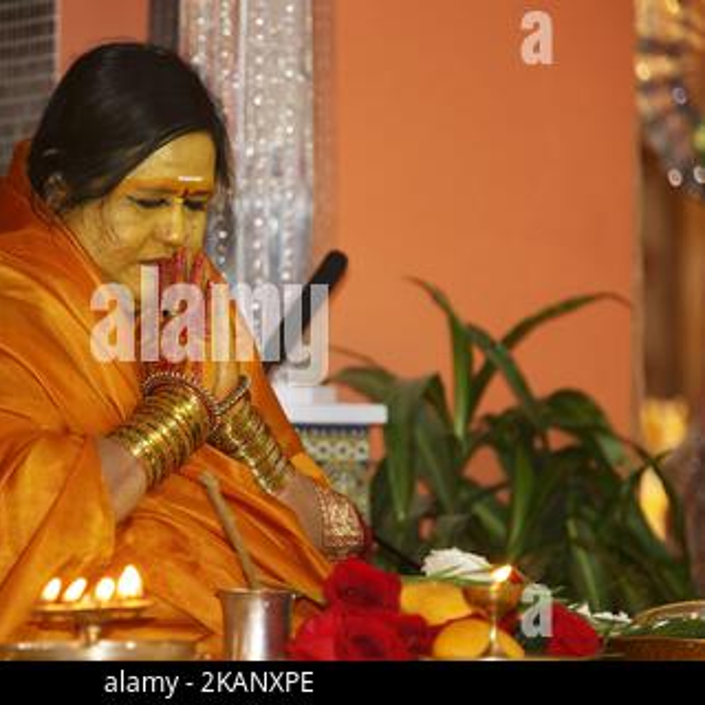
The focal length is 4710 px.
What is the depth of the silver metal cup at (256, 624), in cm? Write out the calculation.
Endpoints: (222, 622), (291, 622)
Actual span ≈ 7.9 cm
Span in pixels = 291 - 222 = 69 px
Depth = focal length · actual span / span in pixels = 4710 · 7.9 / 69 = 539.3 cm
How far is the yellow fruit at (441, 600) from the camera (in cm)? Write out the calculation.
Endpoints: (400, 606), (471, 606)
Actual span ≈ 8.6 cm
Span in pixels = 471 - 400 = 71 px
Depth = focal length · actual span / span in pixels = 4710 · 8.6 / 71 = 570.5 cm
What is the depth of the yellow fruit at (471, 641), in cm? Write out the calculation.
Endpoints: (430, 652), (524, 651)
Actual span ≈ 10.7 cm
Span in pixels = √((524 - 430)² + (652 - 651)²) = 94 px
Depth = focal length · actual span / span in pixels = 4710 · 10.7 / 94 = 536.1 cm
